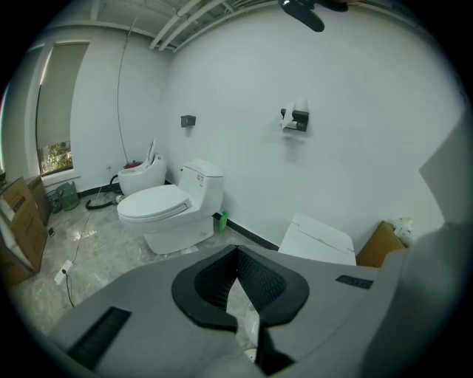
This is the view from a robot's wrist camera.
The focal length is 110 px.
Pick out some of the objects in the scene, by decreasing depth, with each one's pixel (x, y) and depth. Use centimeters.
white toilet: [151, 173], 123.1 cm
toilet paper holder: [186, 120], 111.7 cm
green bottle: [222, 223], 109.4 cm
white toilet: [171, 218], 59.7 cm
toilet paper holder: [301, 117], 55.5 cm
toilet paper roll: [301, 104], 53.3 cm

